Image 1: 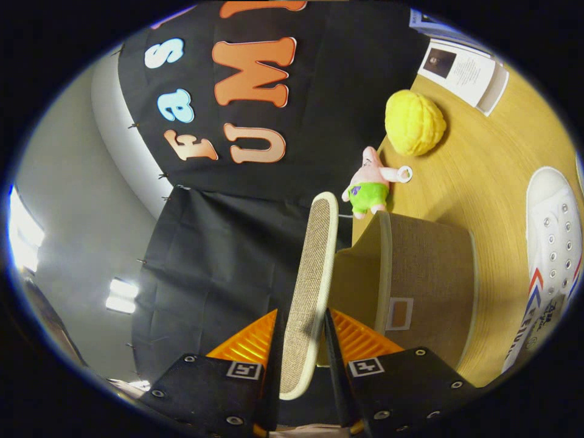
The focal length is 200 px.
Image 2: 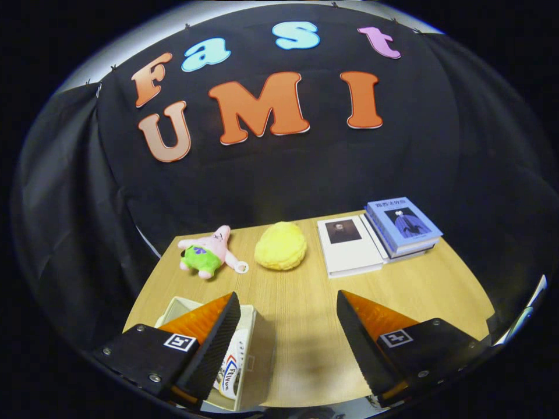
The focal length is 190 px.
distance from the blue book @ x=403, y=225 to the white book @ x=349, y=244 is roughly 17.6 centimetres
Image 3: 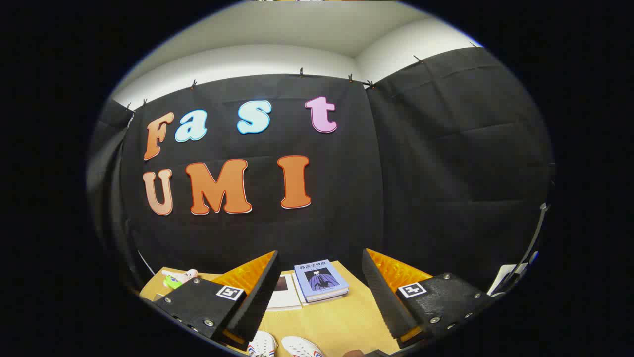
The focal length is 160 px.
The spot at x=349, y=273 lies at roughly 63.6 centimetres from the camera.
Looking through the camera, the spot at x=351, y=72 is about 108.2 centimetres away.
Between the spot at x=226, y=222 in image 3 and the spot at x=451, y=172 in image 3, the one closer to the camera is the spot at x=451, y=172 in image 3.
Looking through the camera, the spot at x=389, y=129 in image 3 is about 86.5 centimetres away.
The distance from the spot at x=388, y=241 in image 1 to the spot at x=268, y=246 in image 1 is 96.4 centimetres.
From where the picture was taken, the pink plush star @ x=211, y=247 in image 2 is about 56.3 centimetres away.
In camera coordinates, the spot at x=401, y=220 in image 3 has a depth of 81.8 centimetres.
